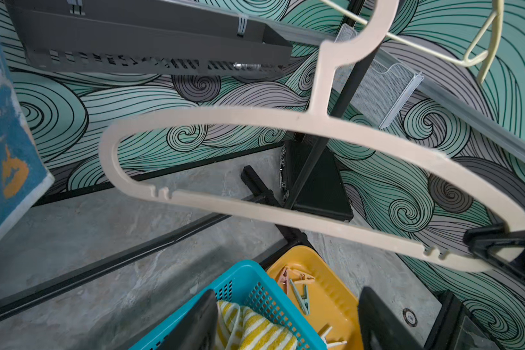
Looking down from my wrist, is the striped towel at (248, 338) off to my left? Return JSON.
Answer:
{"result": true}
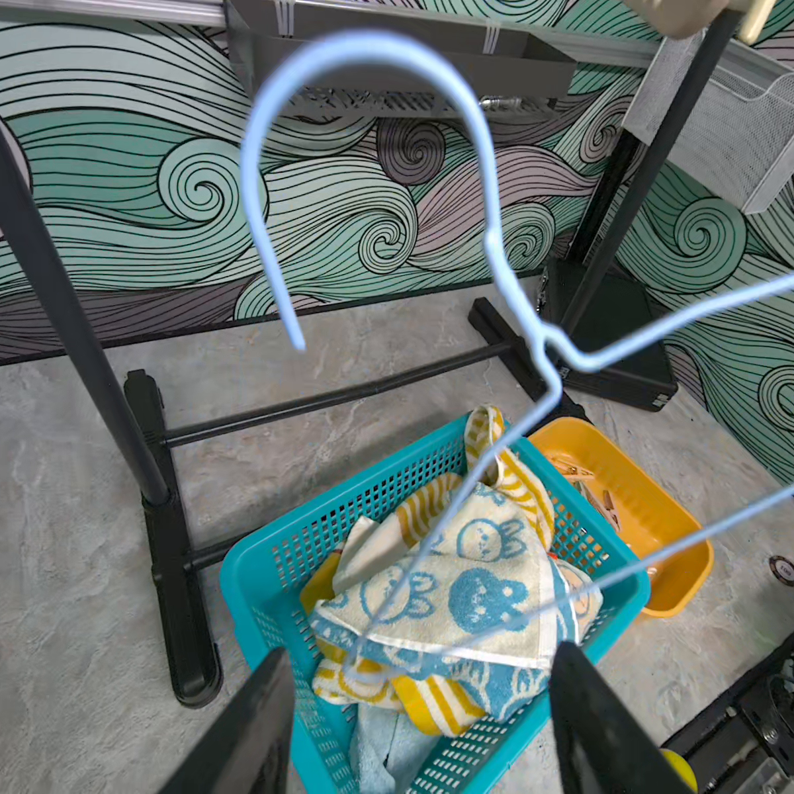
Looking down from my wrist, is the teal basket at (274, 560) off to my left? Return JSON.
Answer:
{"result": true}
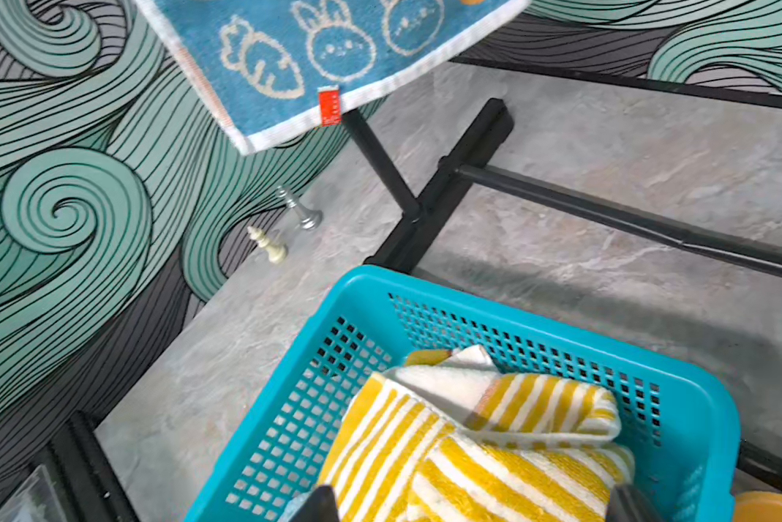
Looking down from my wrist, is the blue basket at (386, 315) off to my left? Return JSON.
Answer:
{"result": true}
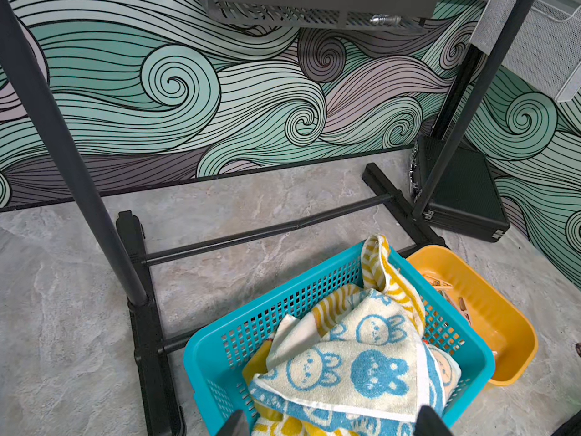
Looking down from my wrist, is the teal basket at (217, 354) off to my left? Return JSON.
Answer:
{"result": true}
